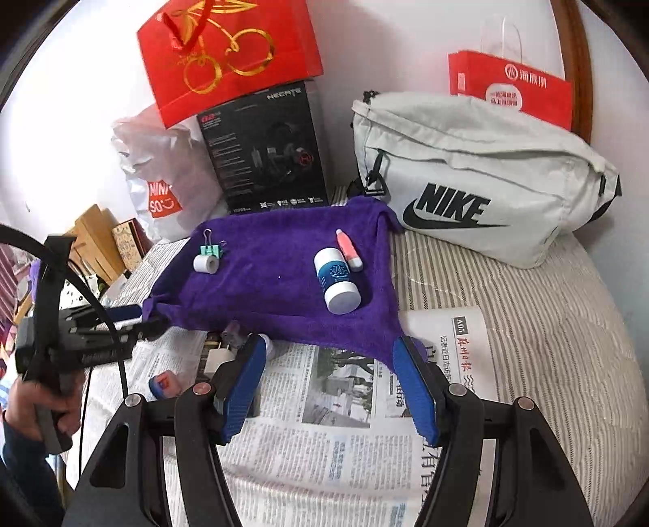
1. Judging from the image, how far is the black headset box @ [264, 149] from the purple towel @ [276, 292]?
25.2 centimeters
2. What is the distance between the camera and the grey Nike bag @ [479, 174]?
23.7 centimeters
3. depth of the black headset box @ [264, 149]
37.8 centimeters
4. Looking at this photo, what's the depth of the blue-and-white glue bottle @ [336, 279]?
25.4 centimeters
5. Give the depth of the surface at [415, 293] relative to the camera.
27.4 centimeters
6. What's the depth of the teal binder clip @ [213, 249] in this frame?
37.8 centimeters
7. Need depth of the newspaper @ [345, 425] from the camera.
18.4 centimeters
